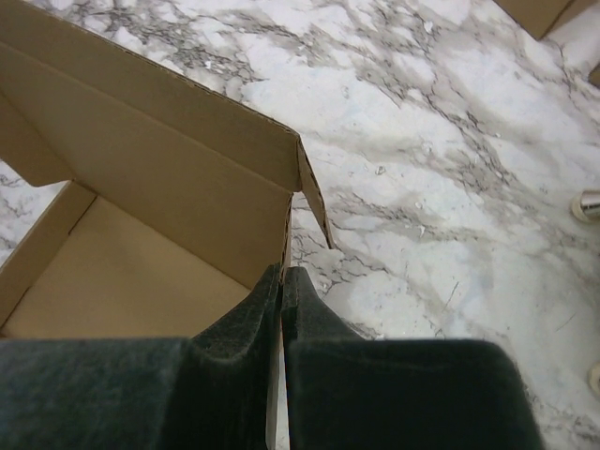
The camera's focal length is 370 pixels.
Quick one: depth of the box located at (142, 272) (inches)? 11.2 in
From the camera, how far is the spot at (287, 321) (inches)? 3.5 in
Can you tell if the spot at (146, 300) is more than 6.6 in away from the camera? yes
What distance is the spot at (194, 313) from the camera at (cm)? 27.5 cm
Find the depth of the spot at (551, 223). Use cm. 28.6 cm
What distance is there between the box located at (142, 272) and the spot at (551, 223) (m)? 0.321 m
